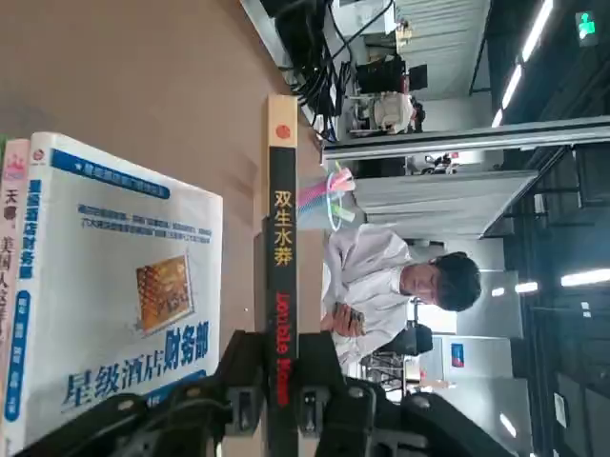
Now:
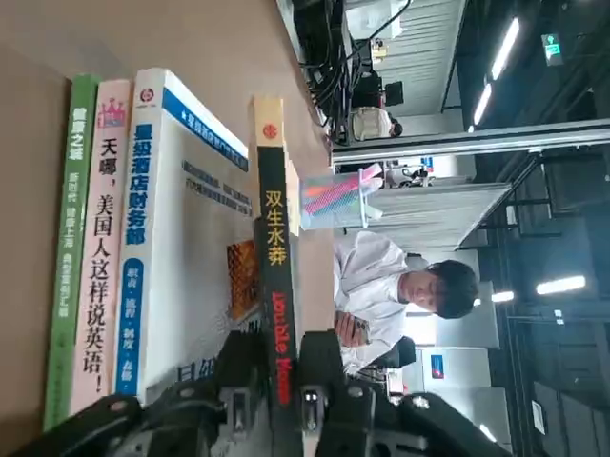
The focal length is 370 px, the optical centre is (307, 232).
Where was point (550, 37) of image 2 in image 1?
[584, 15]
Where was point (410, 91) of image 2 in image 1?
[435, 75]
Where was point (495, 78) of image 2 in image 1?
[525, 60]
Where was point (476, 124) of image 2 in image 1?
[504, 108]
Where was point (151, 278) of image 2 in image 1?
[37, 306]
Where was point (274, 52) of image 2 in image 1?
[242, 64]
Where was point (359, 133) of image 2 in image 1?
[380, 120]
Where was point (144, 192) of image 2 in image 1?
[33, 237]
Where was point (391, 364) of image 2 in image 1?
[409, 351]
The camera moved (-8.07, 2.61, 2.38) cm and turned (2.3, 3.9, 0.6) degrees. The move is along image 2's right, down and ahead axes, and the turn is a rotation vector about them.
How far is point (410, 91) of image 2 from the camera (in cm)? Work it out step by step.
In image 1: (435, 75)
Lens distortion: small
With the camera's turn undone = (435, 75) rotated by (-2.3, -3.9, -0.6) degrees = (404, 94)
Disparity in x = 404 - 410 = -6 px, too small to triangulate
Depth by eye ≈ 608.7 cm
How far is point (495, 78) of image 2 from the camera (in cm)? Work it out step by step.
In image 1: (525, 60)
Lens distortion: small
With the camera's turn undone = (525, 60) rotated by (-2.3, -3.9, -0.6) degrees = (487, 81)
Disparity in x = 487 - 495 = -8 px, too small to triangulate
Depth by eye ≈ 471.6 cm
